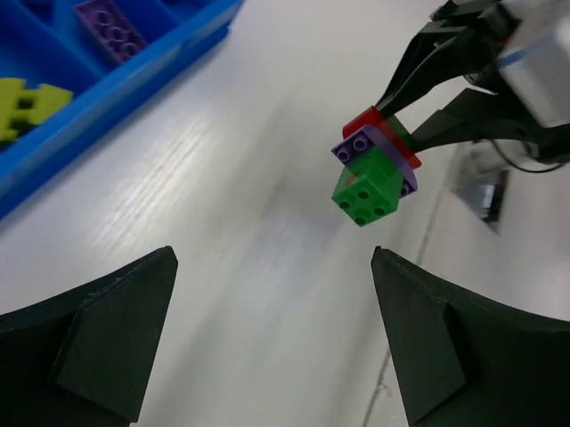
(1) If the robot picked up the green brick at pixel (369, 186), would it need to carry it left or right to reach the purple brick at pixel (101, 17)?
Solution: left
(2) The purple brick at pixel (101, 17) remains still. In the picture, must the green brick at pixel (369, 186) travel down or up to get to it?
Solution: up
